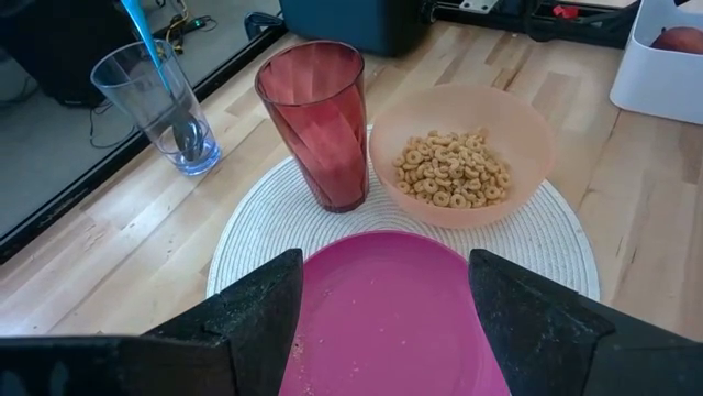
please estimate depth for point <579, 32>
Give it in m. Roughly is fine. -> ~0.51 metres
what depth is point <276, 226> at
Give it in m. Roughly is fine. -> ~0.39 metres
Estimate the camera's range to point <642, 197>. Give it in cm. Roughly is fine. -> ~35 centimetres
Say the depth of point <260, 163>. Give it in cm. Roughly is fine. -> ~46 centimetres
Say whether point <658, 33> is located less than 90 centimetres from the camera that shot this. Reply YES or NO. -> YES
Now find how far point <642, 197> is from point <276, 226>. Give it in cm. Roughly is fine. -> ~38 centimetres
